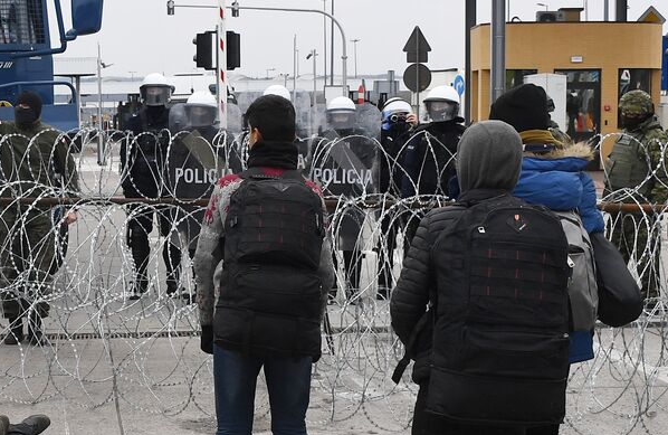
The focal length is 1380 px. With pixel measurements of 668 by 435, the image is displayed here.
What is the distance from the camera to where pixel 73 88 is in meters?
13.8

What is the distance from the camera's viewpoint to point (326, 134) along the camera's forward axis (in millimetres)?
14536

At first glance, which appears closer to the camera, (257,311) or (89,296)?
(257,311)

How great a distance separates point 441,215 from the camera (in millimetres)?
4309

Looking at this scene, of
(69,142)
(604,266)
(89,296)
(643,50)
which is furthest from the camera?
(643,50)

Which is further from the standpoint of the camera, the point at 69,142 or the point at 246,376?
the point at 69,142

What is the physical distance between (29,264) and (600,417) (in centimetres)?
362

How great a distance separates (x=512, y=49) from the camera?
33.6m

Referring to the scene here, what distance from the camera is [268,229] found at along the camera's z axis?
5.05m

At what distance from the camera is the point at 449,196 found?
10396 mm

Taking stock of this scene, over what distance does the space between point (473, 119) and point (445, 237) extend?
102 feet

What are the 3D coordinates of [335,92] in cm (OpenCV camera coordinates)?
(4, -390, 4342)

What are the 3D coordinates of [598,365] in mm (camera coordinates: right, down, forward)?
(1704, 956, 9079)

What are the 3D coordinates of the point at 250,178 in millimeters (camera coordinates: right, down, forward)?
(-312, -146, 5174)

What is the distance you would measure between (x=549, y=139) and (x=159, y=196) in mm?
6853

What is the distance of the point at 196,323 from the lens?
9525 millimetres

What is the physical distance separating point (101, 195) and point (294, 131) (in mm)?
3770

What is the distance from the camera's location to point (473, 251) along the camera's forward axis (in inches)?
164

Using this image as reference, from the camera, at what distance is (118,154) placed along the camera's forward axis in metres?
11.4

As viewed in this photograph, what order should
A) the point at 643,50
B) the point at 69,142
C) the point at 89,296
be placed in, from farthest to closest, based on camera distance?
the point at 643,50
the point at 69,142
the point at 89,296

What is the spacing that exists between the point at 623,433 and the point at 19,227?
156 inches

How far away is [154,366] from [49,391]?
1.14 meters

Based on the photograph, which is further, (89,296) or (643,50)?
(643,50)
